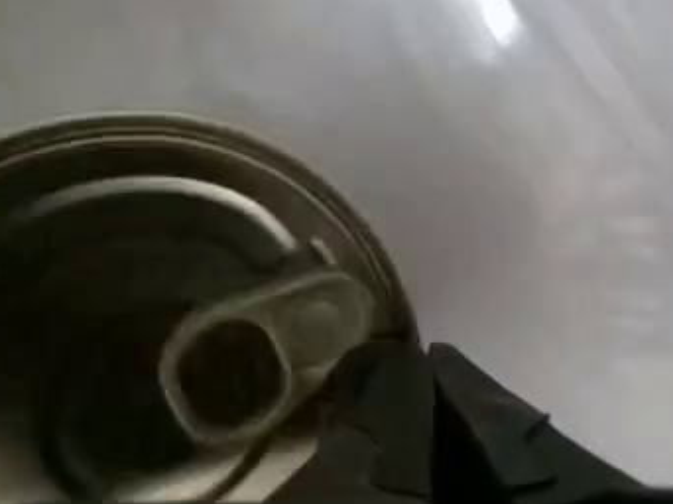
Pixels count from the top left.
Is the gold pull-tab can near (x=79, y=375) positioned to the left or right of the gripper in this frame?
left
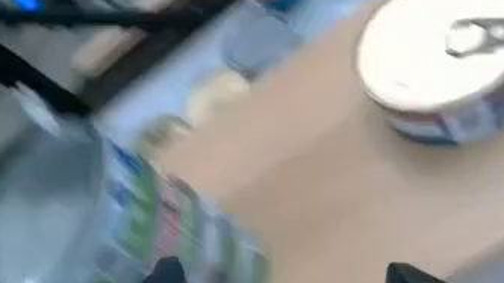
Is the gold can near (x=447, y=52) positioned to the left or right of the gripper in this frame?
right
